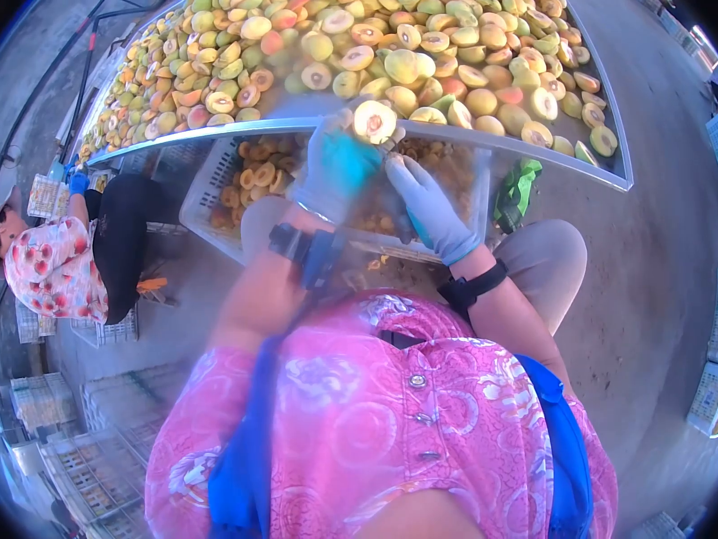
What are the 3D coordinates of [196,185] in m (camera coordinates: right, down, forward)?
(-0.480, -0.252, 0.687)

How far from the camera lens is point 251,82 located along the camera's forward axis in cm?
48.4

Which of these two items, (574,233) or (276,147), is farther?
(276,147)

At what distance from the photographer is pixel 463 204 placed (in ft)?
2.008

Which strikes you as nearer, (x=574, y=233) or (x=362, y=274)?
(x=574, y=233)

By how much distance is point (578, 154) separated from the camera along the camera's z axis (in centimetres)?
33.3

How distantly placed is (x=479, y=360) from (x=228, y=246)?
2.059 ft

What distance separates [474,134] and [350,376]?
1.276ft

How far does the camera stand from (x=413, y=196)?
1.003 feet

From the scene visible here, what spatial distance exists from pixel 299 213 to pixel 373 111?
0.165 meters

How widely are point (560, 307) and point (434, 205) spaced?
0.239 m

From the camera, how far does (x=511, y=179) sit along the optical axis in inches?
20.55

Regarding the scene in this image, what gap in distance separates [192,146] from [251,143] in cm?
39.0

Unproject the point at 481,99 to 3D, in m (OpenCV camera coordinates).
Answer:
(0.214, -0.298, 0.382)

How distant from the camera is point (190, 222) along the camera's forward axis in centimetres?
69.5

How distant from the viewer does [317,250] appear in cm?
30.6

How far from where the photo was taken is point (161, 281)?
98.5 cm

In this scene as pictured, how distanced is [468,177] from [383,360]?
568 millimetres

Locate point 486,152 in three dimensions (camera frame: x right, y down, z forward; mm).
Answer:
(278, -257, 518)

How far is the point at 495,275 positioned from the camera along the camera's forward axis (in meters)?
0.304
